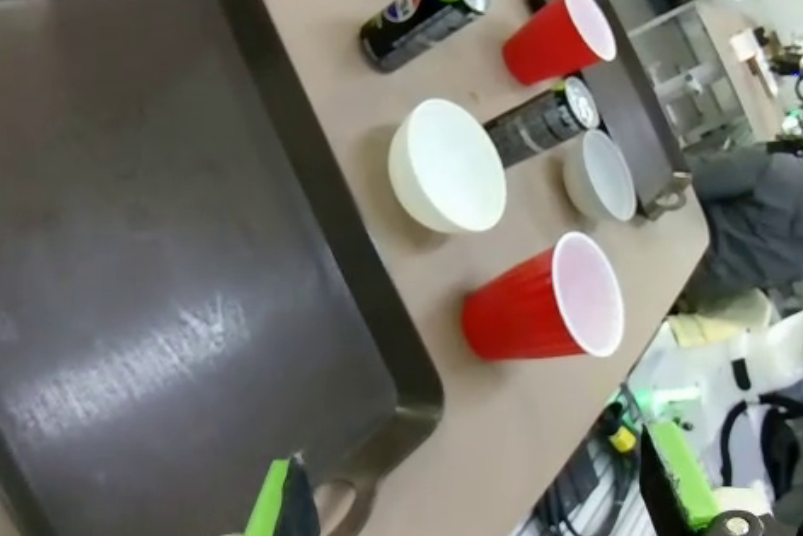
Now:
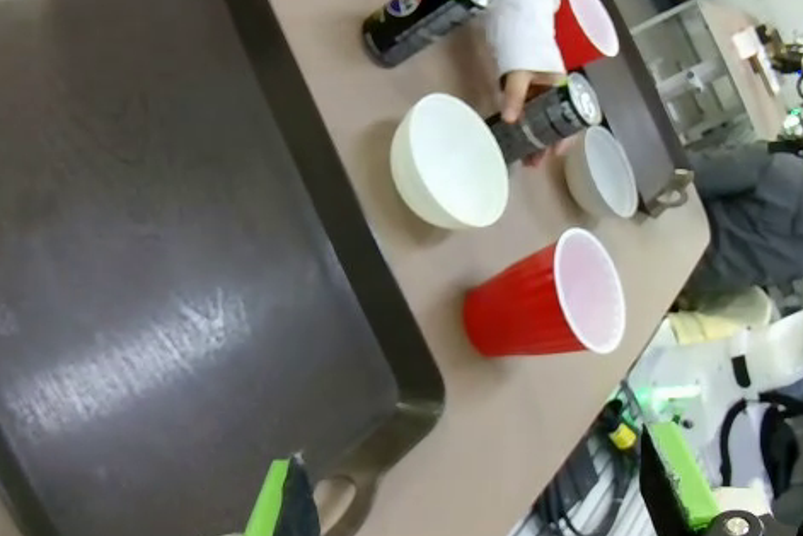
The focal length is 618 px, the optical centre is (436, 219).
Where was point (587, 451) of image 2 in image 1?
[587, 454]
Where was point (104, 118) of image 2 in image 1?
[103, 125]
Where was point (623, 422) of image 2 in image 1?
[623, 425]
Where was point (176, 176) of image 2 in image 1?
[175, 182]
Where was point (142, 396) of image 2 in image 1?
[142, 401]
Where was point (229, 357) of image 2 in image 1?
[228, 362]
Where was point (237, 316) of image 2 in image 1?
[236, 321]
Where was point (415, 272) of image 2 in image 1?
[413, 276]
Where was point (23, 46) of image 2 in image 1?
[22, 54]
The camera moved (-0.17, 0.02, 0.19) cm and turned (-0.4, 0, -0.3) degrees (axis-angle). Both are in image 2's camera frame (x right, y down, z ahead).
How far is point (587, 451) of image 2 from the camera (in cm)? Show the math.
Same point in image 1: (587, 454)
Lens distortion: too large to triangulate
Depth ≈ 70.1 cm
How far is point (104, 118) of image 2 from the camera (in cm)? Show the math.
Same point in image 1: (103, 125)
Lens distortion: too large to triangulate
Depth ≈ 31.4 cm
